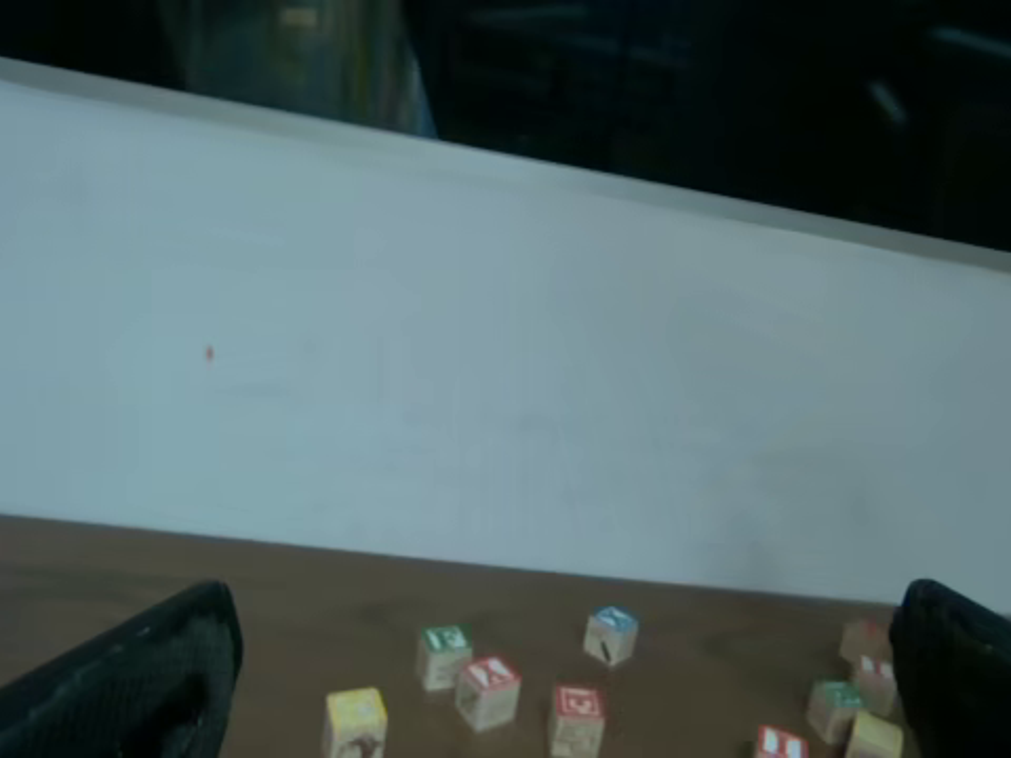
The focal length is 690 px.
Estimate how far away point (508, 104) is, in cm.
59.4
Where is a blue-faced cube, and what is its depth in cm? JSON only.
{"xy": [609, 634], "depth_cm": 53.1}
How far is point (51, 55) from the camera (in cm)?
53.5
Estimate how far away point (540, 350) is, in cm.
62.4
